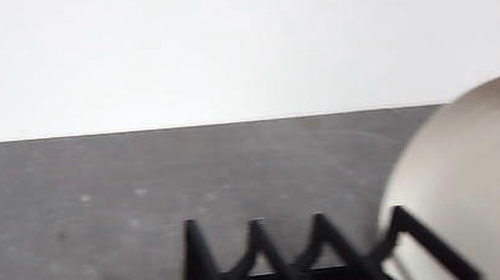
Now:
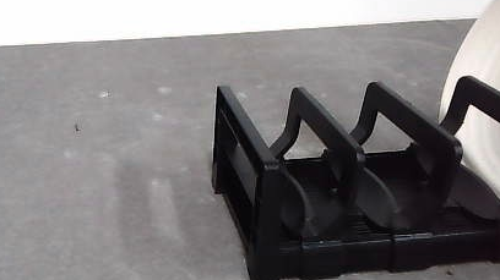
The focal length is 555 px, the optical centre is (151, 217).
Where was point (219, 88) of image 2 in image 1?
[188, 222]
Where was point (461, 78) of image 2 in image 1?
[395, 207]
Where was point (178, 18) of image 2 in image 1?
[152, 114]
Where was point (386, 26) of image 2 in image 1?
[340, 116]
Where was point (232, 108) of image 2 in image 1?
[197, 245]
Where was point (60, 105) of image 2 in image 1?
[46, 211]
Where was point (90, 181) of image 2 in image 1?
out of view
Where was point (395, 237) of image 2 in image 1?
out of view
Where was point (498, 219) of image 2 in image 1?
out of view
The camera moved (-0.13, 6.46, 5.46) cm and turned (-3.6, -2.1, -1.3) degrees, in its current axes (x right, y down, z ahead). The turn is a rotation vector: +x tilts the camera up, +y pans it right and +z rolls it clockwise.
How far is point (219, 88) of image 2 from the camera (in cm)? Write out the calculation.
Match in image 1: (188, 222)
Lens distortion: small
Corrected for the turn = (188, 222) rotated by (3.6, 2.1, 1.3) degrees = (209, 188)
Parallax in y = 188 - 88 = 100 px
Pixels from centre = 188 - 217 = -29 px
Depth = (focal length * move down - pixels from centre * move ahead) / parallax = (555 * 6.46 - (-29) * 5.46) / 100 = (3585.3 - (-158.34)) / 100 = 3743.64 / 100 = 37.4 cm
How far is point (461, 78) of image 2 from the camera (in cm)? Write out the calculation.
Match in image 1: (395, 207)
Lens distortion: small
Corrected for the turn = (395, 207) rotated by (3.6, 2.1, 1.3) degrees = (421, 177)
Parallax in y = 177 - 78 = 99 px
Pixels from centre = 177 - 217 = -40 px
Depth = (focal length * move down - pixels from centre * move ahead) / parallax = (555 * 6.46 - (-40) * 5.46) / 99 = (3585.3 - (-218.4)) / 99 = 3803.7 / 99 = 38.4 cm
